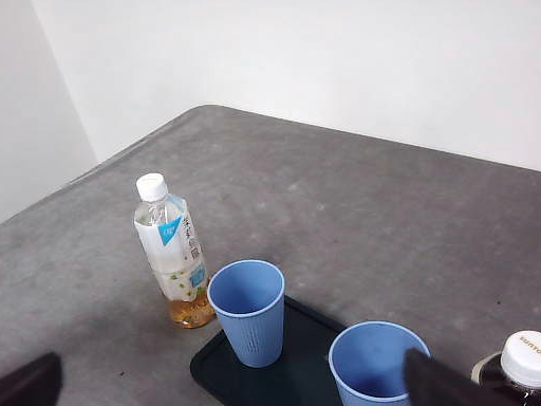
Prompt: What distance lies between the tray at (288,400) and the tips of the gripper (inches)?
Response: 16.3

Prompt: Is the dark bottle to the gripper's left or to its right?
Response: right

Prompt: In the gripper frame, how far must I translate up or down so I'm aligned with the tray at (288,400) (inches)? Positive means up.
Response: -10.3

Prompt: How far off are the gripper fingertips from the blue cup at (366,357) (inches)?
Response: 14.5

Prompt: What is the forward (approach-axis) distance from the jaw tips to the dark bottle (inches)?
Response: 5.1

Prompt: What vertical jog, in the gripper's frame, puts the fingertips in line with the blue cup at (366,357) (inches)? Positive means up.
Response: -7.5

